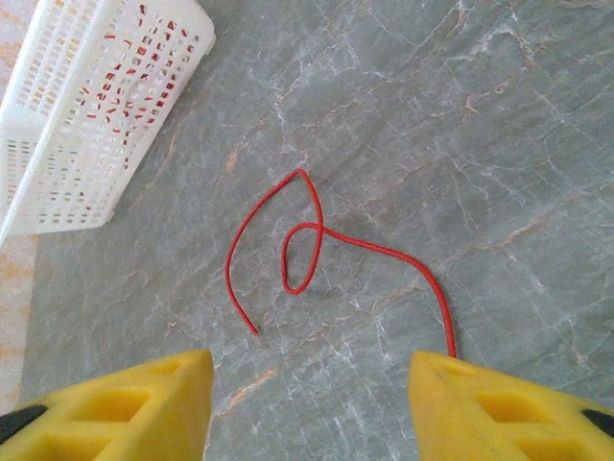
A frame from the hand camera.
Along the gripper's forward direction, how far do the fingertips have left to the white basket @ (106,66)?
265 millimetres
With depth held fixed, what translation aligns the gripper with the white basket?
170 millimetres left, 57 millimetres up
